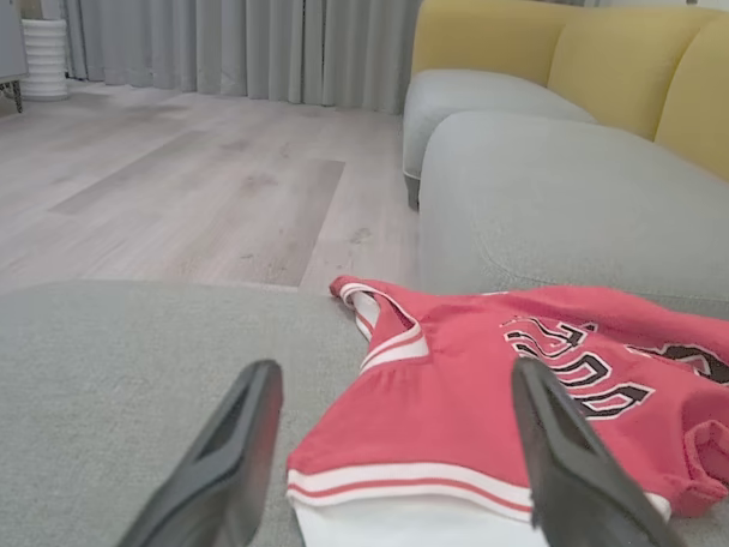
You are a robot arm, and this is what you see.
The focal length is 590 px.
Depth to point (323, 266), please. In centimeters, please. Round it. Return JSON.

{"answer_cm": 142}

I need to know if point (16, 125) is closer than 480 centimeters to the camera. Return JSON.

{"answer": true}

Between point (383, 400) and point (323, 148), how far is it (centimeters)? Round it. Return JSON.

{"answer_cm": 240}

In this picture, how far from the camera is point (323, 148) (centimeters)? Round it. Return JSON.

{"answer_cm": 259}

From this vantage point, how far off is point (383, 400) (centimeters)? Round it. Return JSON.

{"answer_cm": 28}

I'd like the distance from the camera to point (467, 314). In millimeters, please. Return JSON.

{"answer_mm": 402}

